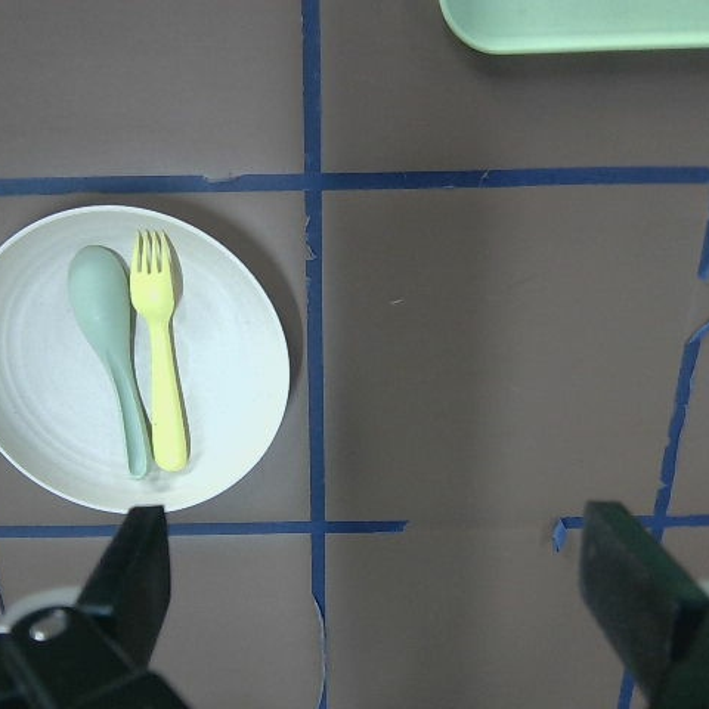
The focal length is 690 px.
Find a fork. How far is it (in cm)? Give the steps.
Location: (161, 368)
Opposite edges: (151, 230), (165, 470)
Apparent size = √((165 - 151)² + (470 - 230)²) = 240 px
Physical size ≈ 15.3 cm
Distance from the camera = focal length · physical size / apparent size = 690 · 15.3 / 240 = 44.0 cm
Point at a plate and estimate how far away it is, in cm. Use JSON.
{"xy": [33, 368], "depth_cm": 43.3}
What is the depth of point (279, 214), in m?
0.407
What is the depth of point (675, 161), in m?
0.395
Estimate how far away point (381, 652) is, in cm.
52.1
